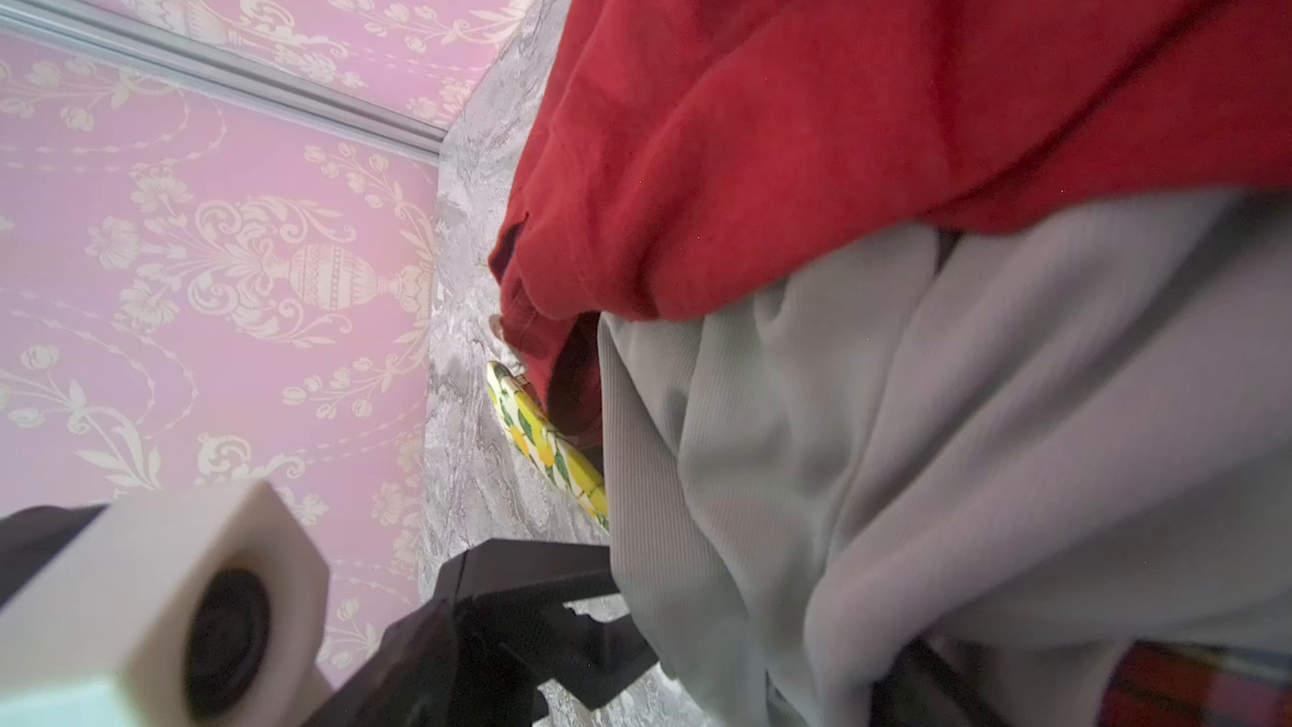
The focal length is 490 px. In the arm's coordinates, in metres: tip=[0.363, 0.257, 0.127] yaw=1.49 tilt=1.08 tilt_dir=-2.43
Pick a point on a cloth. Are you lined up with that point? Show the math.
Cloth: at (809, 85)
Going straight down, the gripper lands at: (641, 623)
Error right in the image: about 0.042 m
Error up in the image: about 0.088 m
Image right, in the arm's axes = (cos(yaw), sin(yaw)) = (cos(1.49), sin(1.49)) = (0.081, 0.997)
Image up, in the arm's axes = (-sin(yaw), cos(yaw)) = (-0.997, 0.081)
Move = error right * image right + error up * image up = 0.042 * (0.081, 0.997) + 0.088 * (-0.997, 0.081) = (-0.084, 0.049) m
Goal = tip + move = (0.363, 0.257) + (-0.084, 0.049) = (0.279, 0.306) m
Length of the move = sqrt((-0.084)^2 + 0.049^2) = 0.097 m
Lined up (within 0.02 m)? 0.097 >= 0.02, so no
